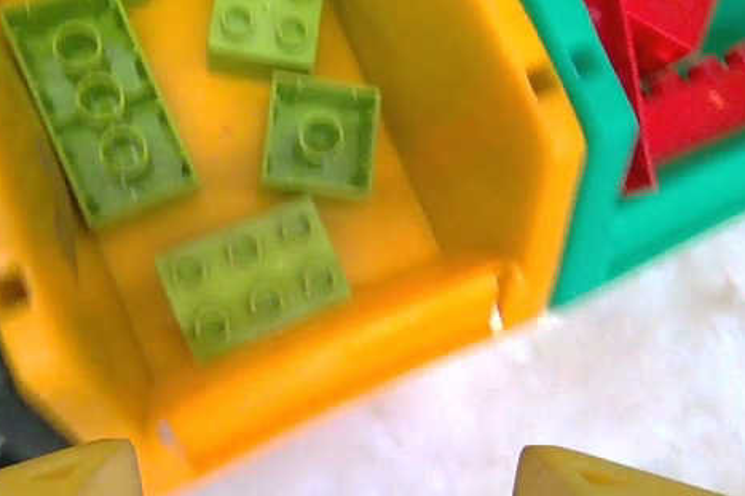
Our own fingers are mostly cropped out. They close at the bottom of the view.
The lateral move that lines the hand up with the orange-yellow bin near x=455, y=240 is 0.04 m right.
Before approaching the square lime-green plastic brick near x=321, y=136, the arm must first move 0.00 m left and 0.02 m up.
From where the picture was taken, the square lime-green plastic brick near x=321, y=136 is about 0.18 m away.
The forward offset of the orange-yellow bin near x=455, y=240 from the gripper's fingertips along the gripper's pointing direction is 0.10 m.
